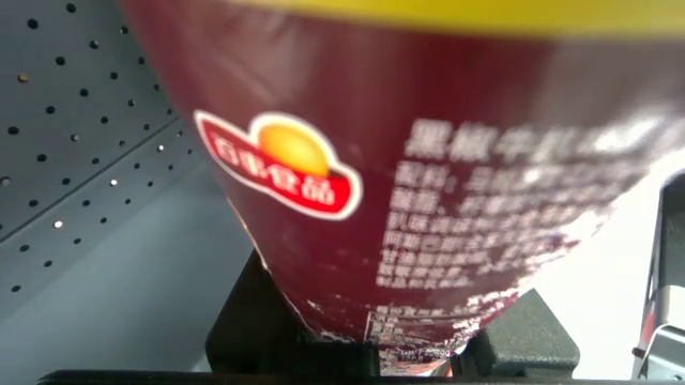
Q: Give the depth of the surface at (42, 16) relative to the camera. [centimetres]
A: 21.0
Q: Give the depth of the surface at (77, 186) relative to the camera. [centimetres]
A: 26.6
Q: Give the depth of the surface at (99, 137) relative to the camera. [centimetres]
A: 26.4
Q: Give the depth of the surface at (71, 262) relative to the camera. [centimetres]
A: 28.2
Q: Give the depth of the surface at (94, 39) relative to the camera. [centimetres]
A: 23.7
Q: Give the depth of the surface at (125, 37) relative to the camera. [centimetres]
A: 25.2
